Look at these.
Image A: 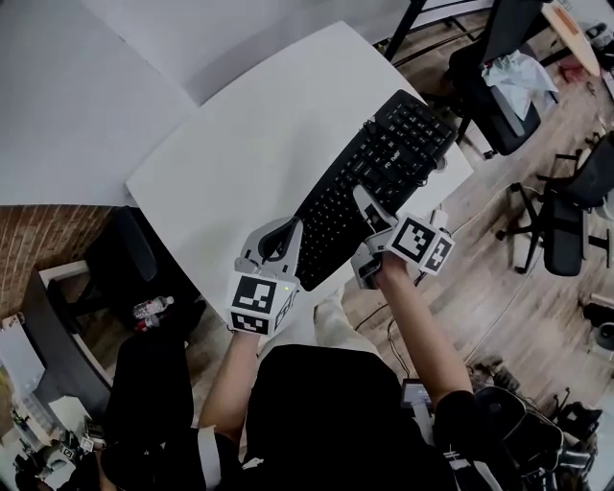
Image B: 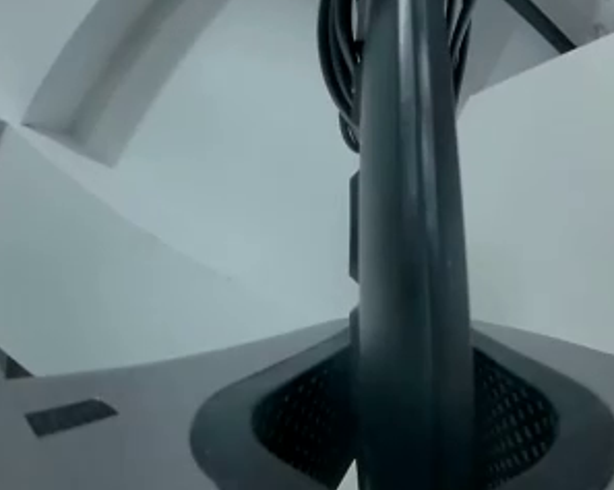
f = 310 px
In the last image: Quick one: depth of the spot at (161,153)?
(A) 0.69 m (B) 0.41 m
A
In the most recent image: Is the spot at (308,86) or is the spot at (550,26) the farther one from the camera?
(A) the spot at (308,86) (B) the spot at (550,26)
A
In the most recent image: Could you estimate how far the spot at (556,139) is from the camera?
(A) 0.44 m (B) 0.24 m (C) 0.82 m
B
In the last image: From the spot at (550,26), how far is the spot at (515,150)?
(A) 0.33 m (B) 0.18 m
A
